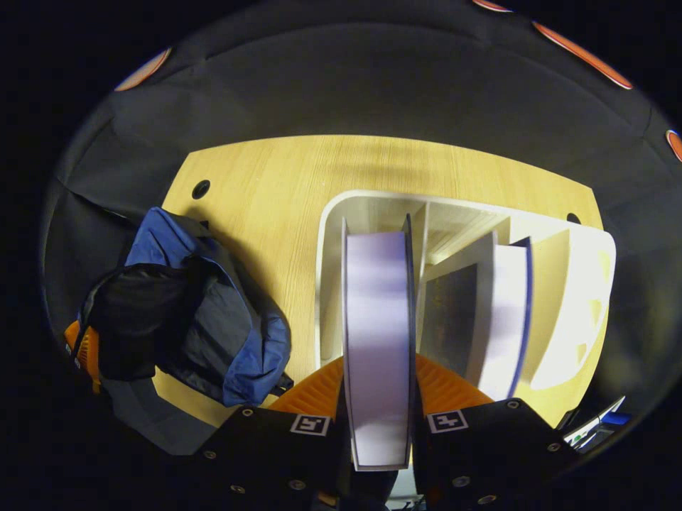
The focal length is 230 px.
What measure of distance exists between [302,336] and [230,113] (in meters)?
0.485

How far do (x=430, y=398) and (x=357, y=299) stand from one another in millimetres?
70

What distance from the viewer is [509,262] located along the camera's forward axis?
11.8 centimetres

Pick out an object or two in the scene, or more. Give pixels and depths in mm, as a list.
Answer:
- pale-edged book [378, 299]: 121 mm
- white bookshelf [455, 206]: 184 mm
- bag [249, 348]: 330 mm

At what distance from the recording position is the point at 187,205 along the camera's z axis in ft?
1.518

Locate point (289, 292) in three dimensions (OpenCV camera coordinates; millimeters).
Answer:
(-88, 71, 379)

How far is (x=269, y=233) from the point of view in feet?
1.339

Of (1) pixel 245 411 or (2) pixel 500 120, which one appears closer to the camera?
(1) pixel 245 411

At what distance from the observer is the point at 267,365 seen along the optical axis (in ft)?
1.082

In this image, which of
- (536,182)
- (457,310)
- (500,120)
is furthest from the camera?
(536,182)

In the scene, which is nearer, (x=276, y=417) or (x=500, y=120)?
(x=276, y=417)

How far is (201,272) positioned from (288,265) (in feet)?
0.555

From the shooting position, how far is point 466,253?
16.3 cm

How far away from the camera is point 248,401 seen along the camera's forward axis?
12.70 inches

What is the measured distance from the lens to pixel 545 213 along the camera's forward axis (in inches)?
13.19

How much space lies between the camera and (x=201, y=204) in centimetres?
45.3

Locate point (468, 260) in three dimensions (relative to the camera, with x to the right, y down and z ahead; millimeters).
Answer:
(98, 4, 157)

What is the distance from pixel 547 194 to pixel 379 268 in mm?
515
